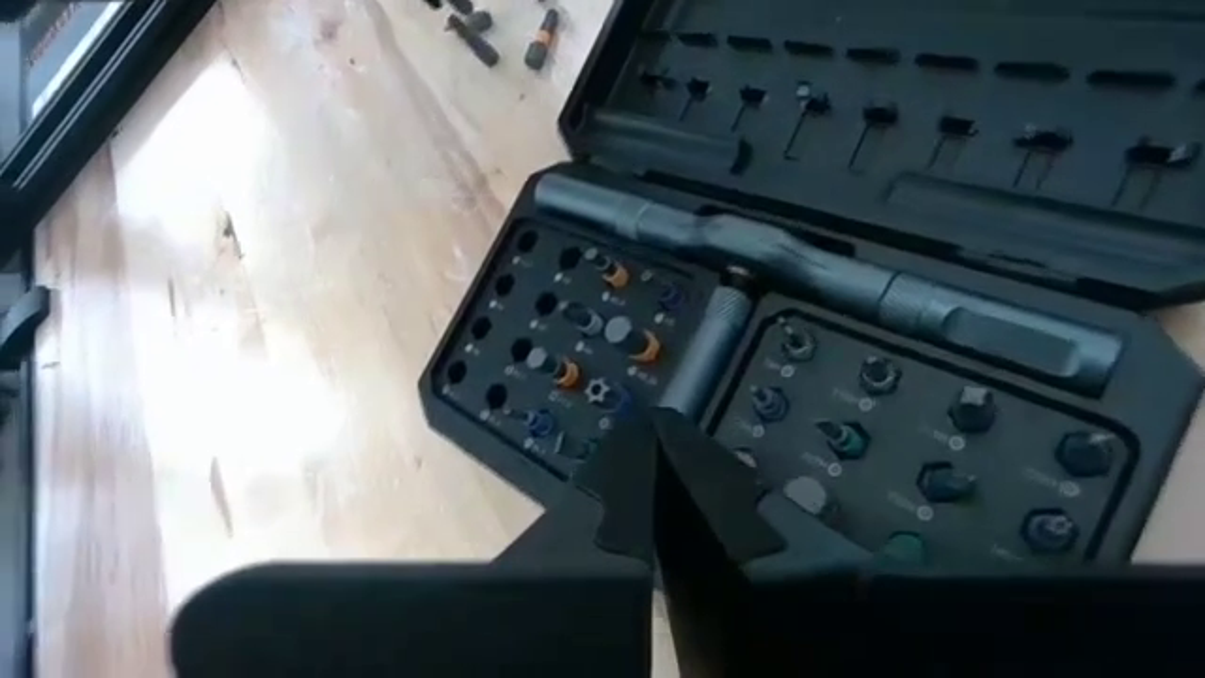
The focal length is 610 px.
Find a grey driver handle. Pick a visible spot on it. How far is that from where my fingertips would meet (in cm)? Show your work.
Where the fingertips would meet: at (660, 445), depth ≈ 10.9 cm
Grey driver handle: at (810, 283), depth ≈ 13.4 cm
Forward = object depth − fingertip depth = 13.4 − 10.9 = 2.5 cm
Right of the fingertips ≈ 3.6 cm
Down from the fingertips ≈ -3.1 cm
Distance = √(forward² + right² + down²) = √(2.5² + 3.6² + (-3.1)²) = 5.4 cm
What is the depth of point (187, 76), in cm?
42.5
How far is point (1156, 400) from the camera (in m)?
0.10
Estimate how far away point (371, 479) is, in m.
0.22
